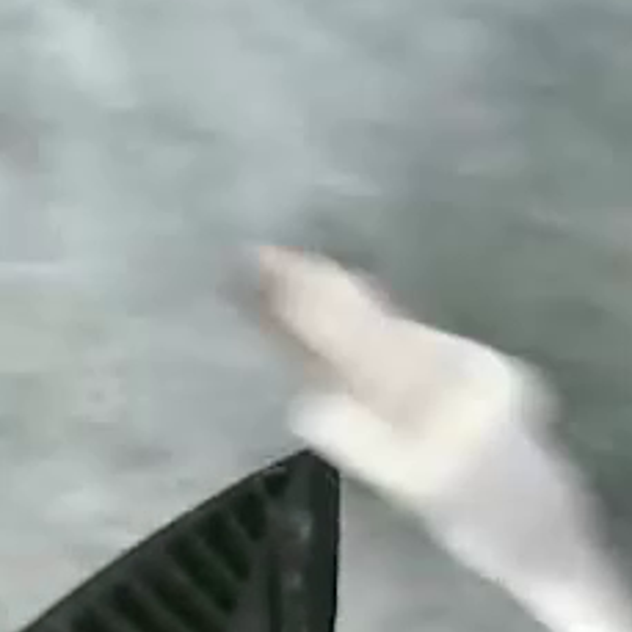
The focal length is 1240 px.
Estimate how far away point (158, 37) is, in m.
0.11
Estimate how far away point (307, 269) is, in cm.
11.5
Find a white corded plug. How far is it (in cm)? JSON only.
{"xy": [420, 412], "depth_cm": 11.5}
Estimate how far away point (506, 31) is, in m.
0.10
